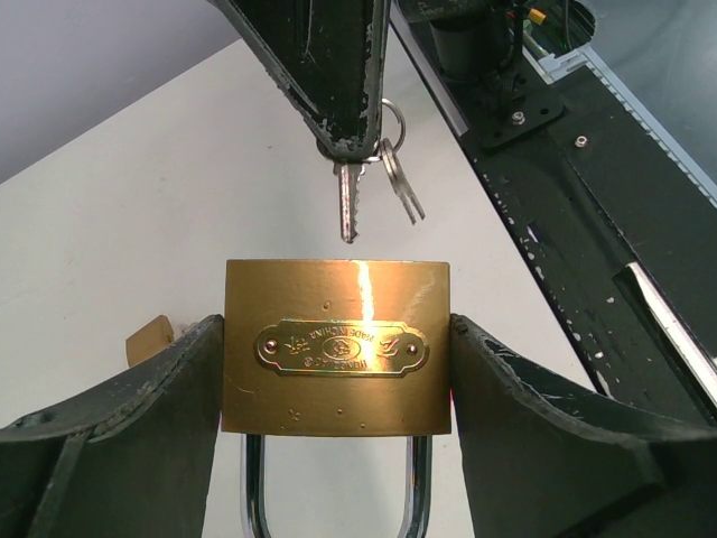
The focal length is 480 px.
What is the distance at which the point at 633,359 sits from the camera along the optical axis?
0.31 meters

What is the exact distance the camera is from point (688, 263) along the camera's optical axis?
0.32m

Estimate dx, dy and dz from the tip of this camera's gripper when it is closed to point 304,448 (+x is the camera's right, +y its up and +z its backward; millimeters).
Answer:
(-35, -117, -210)

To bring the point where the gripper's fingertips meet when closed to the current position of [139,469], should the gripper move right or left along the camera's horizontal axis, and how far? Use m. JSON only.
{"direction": "left", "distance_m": 0.030}

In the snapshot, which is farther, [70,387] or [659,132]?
[70,387]

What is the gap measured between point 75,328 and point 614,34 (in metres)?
0.59

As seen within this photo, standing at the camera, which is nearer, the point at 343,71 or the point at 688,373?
the point at 343,71

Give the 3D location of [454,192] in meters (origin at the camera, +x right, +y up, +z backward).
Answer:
(0.080, 0.064, -0.407)

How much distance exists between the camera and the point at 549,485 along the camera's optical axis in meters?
0.07

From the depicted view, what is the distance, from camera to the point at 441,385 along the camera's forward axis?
0.454ft

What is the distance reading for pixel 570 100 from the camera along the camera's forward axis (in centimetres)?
40.2

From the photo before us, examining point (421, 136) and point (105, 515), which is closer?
point (105, 515)

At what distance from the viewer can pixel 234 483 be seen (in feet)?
1.20

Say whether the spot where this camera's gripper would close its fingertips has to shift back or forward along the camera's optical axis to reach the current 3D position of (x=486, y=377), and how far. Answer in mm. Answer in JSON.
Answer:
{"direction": "back", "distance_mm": 44}

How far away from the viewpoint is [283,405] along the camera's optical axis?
13.3cm

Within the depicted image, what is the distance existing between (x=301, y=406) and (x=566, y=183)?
0.32 metres

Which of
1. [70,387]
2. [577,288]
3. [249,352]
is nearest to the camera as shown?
[249,352]

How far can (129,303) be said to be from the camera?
0.49m

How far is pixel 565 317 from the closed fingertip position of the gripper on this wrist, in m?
0.24

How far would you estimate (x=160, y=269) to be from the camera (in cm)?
49.2

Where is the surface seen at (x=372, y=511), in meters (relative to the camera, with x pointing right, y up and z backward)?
(0.009, -0.164, -0.324)

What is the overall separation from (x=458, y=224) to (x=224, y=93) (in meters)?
0.35

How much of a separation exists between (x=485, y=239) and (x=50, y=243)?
0.52 metres

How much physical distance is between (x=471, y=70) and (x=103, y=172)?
0.46 meters

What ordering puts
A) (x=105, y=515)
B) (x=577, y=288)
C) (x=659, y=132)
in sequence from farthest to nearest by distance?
(x=659, y=132), (x=577, y=288), (x=105, y=515)

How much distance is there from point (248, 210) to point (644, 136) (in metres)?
0.35

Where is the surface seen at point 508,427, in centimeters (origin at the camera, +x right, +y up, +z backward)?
(2.9, -3.0, -9.3)
